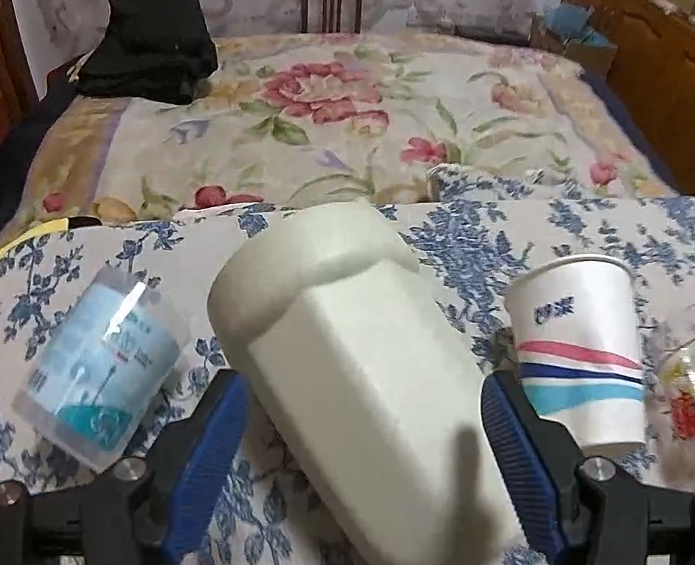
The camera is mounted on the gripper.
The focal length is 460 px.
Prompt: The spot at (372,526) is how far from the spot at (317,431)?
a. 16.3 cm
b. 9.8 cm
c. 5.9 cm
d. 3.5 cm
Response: d

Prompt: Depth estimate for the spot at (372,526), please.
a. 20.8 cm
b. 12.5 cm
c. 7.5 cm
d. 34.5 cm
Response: b

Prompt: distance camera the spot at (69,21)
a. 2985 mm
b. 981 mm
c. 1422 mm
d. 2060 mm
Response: c

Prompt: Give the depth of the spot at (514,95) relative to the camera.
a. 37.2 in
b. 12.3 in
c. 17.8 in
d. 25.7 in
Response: a

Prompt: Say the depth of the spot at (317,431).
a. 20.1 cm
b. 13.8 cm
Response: b

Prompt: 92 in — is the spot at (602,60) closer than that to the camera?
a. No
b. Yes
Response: b

